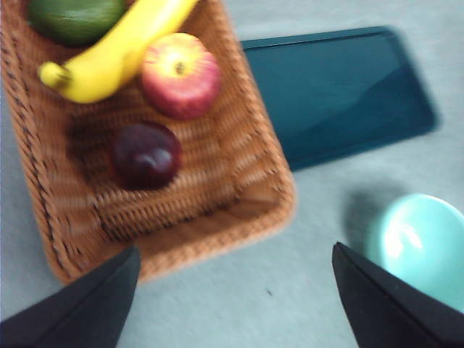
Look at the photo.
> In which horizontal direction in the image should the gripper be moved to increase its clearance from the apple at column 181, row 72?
Right.
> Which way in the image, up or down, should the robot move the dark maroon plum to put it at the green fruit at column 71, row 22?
Up.
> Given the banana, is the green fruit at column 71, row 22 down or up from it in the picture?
Up.
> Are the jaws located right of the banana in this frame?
Yes.
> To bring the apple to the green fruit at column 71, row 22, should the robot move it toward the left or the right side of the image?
Left.
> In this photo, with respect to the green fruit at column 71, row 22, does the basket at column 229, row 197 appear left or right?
Right.
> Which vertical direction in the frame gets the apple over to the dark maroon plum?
Down.
